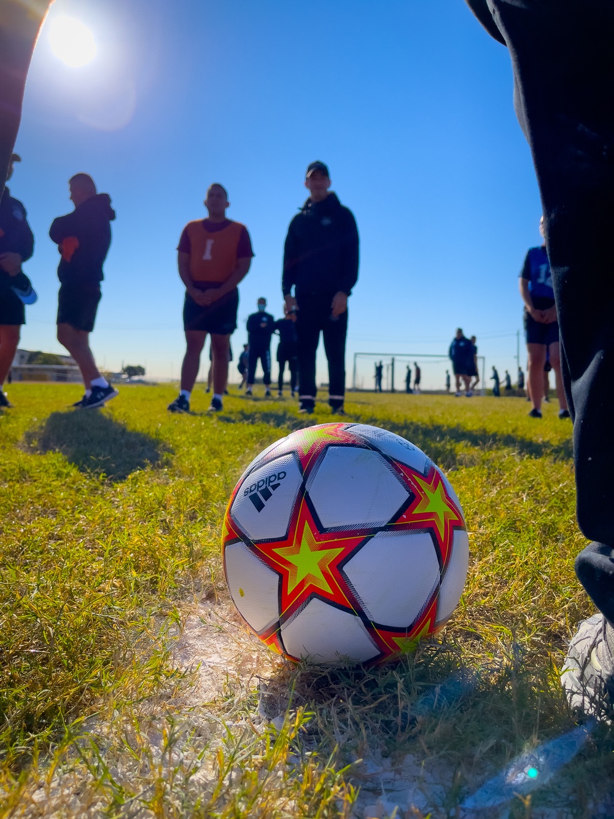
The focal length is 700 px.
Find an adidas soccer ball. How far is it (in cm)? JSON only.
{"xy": [345, 546], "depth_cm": 61.1}
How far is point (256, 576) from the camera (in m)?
0.626
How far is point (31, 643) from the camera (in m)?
0.631
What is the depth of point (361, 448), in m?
0.647
